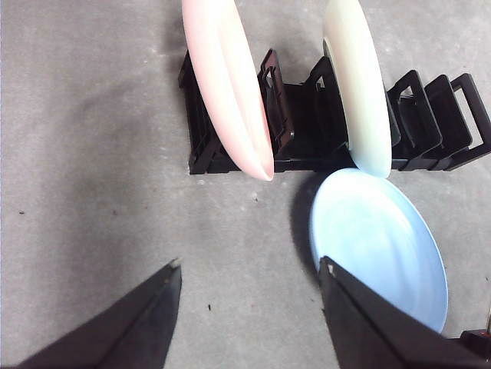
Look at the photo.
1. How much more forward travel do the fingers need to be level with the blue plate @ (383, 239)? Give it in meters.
About 0.273 m
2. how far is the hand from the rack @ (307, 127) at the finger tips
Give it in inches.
About 12.8 in
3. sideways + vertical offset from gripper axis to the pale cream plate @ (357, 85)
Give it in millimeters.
87 mm right / 46 mm up
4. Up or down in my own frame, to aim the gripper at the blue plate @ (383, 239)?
Down
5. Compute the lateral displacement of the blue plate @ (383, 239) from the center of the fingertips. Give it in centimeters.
16.1 cm right
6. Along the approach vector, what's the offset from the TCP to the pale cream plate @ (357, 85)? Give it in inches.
About 7.8 in
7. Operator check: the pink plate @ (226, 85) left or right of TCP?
Left
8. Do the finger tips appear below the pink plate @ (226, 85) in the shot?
Yes
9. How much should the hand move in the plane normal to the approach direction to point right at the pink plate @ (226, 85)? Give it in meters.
0.018 m left / 0.051 m up
